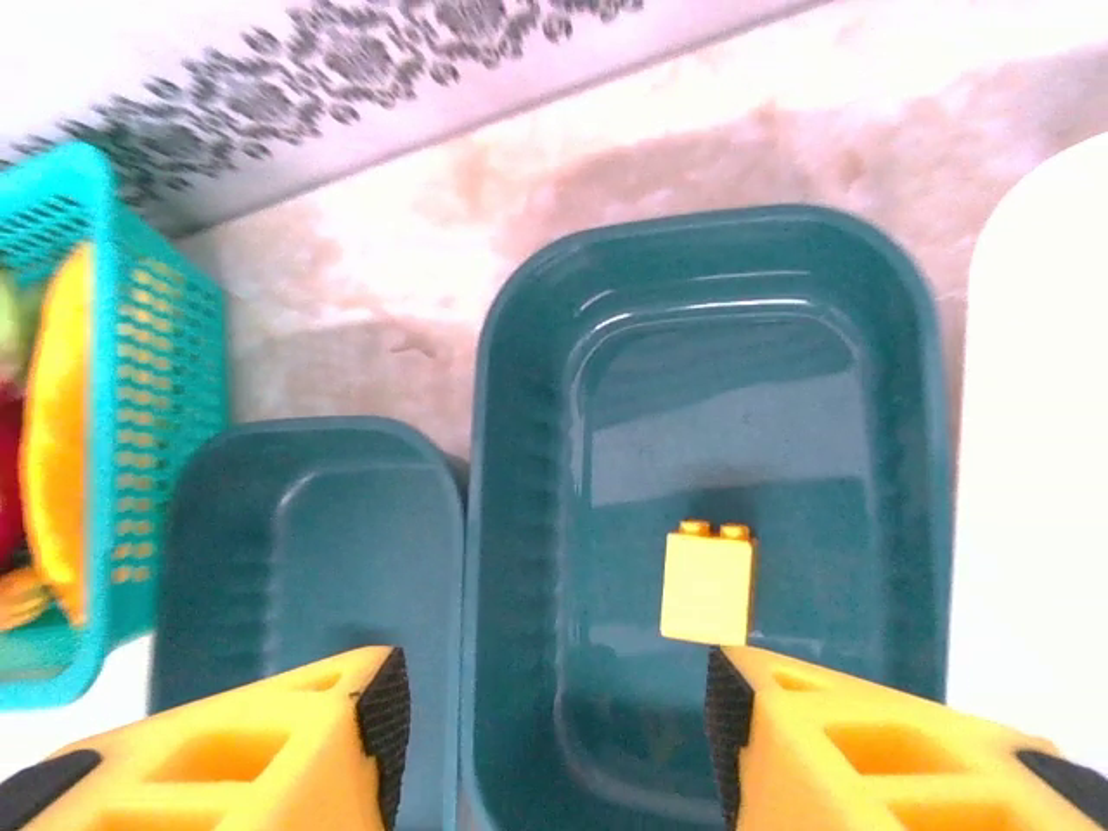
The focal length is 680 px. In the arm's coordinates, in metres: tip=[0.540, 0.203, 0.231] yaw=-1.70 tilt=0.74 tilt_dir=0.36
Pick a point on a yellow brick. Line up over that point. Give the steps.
Yellow brick: at (708, 586)
Going straight down, the gripper lands at: (740, 599)
Offset right in the image ≈ -0.012 m
Offset up in the image ≈ 0.005 m
Image right, in the arm's axes = (cos(yaw), sin(yaw)) = (cos(-1.70), sin(-1.70)) = (-0.129, -0.992)
Image up, in the arm's axes = (-sin(yaw), cos(yaw)) = (0.992, -0.129)
Move = offset right · image right + offset up · image up = -0.012 · (-0.129, -0.992) + 0.005 · (0.992, -0.129) = (0.007, 0.011) m
New position = tip + move = (0.540, 0.203) + (0.007, 0.011) = (0.547, 0.214) m
Length of the move = √(0.007² + 0.011²) = 0.013 m
Lined up to begin with (within 0.02 m)? 0.013 < 0.02, so yes
